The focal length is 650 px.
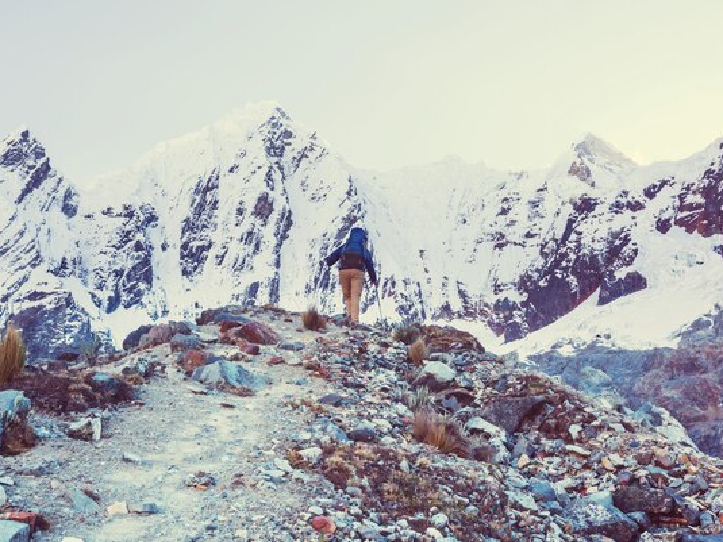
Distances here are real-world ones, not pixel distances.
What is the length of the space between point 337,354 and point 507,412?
13.6ft

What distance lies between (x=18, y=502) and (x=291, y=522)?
2562mm

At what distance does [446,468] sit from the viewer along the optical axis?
8691 millimetres

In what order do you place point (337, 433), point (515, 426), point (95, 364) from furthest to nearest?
point (95, 364) → point (515, 426) → point (337, 433)

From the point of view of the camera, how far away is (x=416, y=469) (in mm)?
8427

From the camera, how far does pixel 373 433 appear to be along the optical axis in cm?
944

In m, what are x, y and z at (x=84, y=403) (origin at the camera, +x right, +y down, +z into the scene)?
(-4.01, 1.92, 9.31)

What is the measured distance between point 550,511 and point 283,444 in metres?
3.59

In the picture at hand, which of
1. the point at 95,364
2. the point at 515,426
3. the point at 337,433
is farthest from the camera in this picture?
the point at 95,364

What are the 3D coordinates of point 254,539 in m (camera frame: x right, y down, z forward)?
(-1.00, 2.51, 6.05)

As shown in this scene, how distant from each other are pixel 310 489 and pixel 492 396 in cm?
640

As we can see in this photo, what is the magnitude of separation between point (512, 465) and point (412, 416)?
1.75 meters

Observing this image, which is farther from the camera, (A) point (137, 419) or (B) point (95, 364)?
(B) point (95, 364)

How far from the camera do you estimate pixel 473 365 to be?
14979 millimetres

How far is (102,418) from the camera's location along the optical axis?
9043mm

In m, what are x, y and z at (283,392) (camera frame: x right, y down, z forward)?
(-1.42, 2.20, 11.75)

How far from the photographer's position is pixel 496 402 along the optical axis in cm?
1229

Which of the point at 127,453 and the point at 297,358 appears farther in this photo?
the point at 297,358

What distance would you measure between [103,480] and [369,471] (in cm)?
307

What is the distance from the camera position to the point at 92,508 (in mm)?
6249

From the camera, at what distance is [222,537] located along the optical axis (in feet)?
19.8

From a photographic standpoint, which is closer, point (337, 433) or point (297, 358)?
point (337, 433)

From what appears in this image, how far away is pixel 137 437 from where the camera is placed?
864 centimetres
